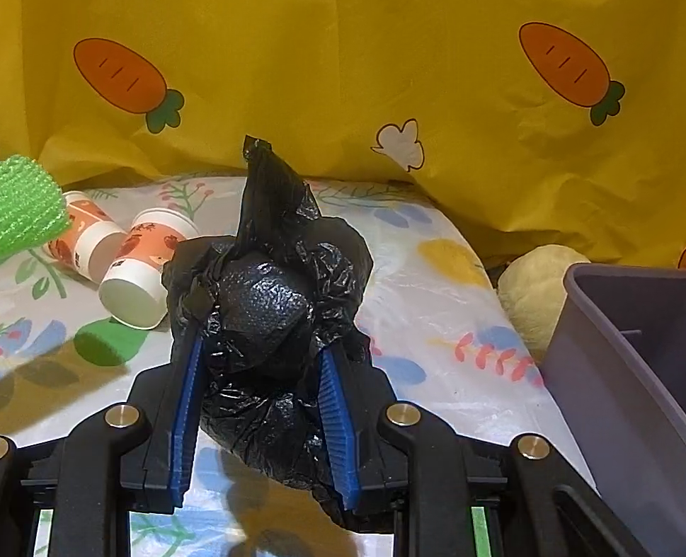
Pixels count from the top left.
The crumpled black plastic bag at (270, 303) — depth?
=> The distance from the camera to the crumpled black plastic bag at (270, 303) comes out to 0.110 m.
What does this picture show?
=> Your two gripper jaws are around a crumpled black plastic bag above a patterned surface, with paper cups and a grey bin nearby.
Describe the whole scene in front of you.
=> Your black gripper with blue pads is around a crumpled black plastic bag, over a white cover printed with colourful leaves. Two orange and white paper cups and a green mesh item are on the left, while a grey bin and a pale rounded object are on the right. Behind them hangs a yellow cloth with carrots printed on it.
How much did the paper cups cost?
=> I can't tell their price from the photo.
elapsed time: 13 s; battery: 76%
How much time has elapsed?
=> 13 seconds
